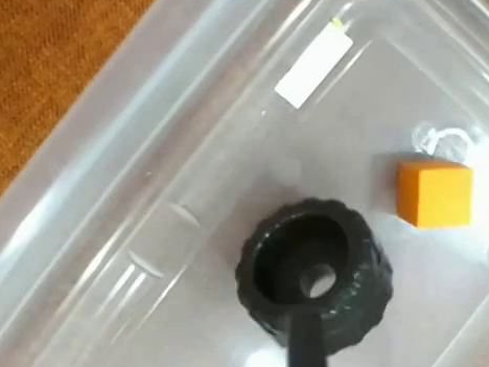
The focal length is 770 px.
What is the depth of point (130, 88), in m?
0.203
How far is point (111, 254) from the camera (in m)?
0.329
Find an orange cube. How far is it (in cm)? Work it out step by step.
Position in the image: (435, 200)
Edges: (396, 192), (472, 197)
Apparent span = sqrt((472 - 396)^2 + (197 - 192)^2) = 76 px
True span ≈ 3.2 cm
Distance from the camera = focal length * true span / apparent span = 770 * 3.2 / 76 = 32.4 cm
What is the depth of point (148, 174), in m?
0.322
